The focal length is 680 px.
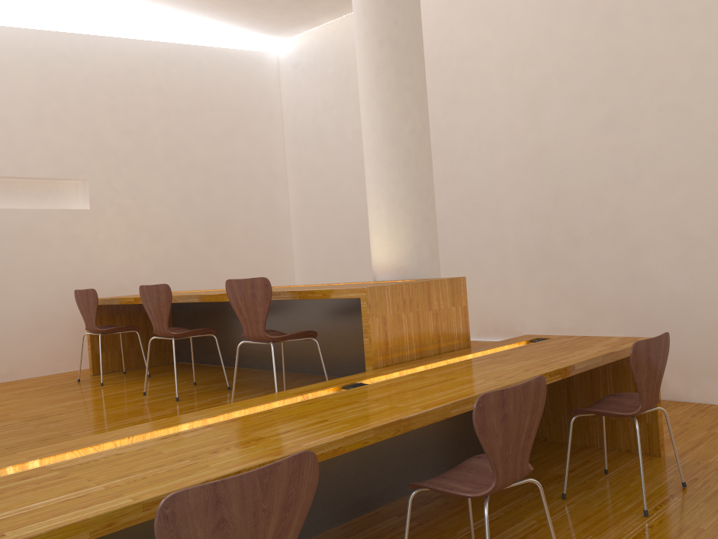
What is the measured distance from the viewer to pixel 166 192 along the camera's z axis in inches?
254

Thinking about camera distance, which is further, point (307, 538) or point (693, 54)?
point (693, 54)

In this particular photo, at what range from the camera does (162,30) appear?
664cm

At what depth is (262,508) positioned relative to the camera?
1.37 m

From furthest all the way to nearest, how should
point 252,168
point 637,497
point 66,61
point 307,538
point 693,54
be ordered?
point 252,168
point 66,61
point 693,54
point 637,497
point 307,538

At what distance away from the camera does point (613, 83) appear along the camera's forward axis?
4.81 metres

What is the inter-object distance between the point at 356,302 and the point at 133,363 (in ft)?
7.82

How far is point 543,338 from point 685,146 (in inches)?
70.7

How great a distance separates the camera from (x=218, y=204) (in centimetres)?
686

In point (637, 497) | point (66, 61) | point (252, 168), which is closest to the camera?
point (637, 497)

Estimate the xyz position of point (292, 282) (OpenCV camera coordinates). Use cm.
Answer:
(-73, 15, 747)

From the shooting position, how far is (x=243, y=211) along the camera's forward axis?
706cm

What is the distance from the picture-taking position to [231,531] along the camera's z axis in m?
1.32

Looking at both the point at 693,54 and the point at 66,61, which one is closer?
the point at 693,54

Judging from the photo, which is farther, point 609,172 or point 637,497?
point 609,172

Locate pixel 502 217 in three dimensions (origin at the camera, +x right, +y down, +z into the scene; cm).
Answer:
(118, -42, 554)

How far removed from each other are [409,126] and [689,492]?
7.96 feet

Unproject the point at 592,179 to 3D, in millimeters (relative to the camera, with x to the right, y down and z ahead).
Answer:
(1717, -659, 4963)

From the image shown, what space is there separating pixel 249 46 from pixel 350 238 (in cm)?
245

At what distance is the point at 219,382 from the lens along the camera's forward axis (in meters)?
4.57

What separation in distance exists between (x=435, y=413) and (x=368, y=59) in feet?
8.50

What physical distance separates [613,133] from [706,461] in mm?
2446

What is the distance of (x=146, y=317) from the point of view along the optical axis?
5.71 meters
